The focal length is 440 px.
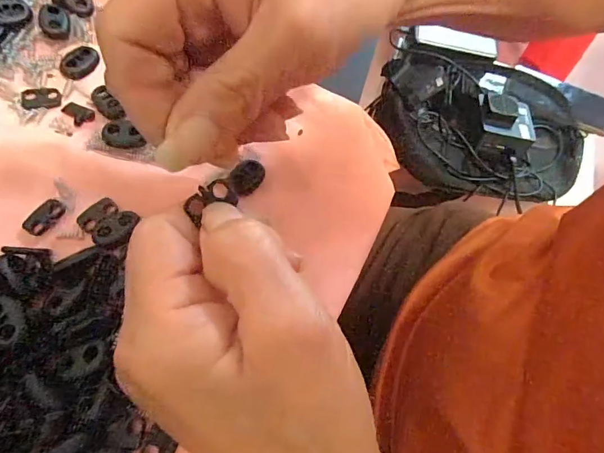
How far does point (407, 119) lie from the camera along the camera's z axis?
0.598 meters

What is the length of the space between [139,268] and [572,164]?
647mm

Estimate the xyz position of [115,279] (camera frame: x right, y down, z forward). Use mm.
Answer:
(-79, 23, 187)

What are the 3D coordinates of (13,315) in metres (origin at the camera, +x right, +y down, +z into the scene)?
(-0.112, 0.034, 0.170)

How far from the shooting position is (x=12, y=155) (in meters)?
0.207

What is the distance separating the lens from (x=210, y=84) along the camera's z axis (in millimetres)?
141

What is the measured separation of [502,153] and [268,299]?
0.553 meters

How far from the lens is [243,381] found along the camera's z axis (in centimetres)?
11.6

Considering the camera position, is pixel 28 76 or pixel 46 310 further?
pixel 28 76

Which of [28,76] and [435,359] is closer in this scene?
[28,76]

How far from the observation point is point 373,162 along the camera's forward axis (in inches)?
9.35

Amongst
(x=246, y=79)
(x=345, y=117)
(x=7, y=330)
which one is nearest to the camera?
(x=246, y=79)

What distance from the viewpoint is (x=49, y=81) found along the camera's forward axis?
233mm

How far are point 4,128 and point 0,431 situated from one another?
0.455 ft

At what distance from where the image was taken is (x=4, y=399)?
156 millimetres

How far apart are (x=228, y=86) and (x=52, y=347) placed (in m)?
0.120

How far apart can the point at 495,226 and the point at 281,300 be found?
11.25 inches

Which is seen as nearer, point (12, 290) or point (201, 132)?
point (201, 132)

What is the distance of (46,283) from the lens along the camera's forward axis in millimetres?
180

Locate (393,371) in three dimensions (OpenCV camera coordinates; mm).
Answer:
(64, 101, 306)

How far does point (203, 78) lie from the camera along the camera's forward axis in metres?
0.141

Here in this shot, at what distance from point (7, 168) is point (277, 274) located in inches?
6.29

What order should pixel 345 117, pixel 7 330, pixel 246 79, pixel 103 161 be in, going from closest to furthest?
pixel 246 79, pixel 7 330, pixel 103 161, pixel 345 117
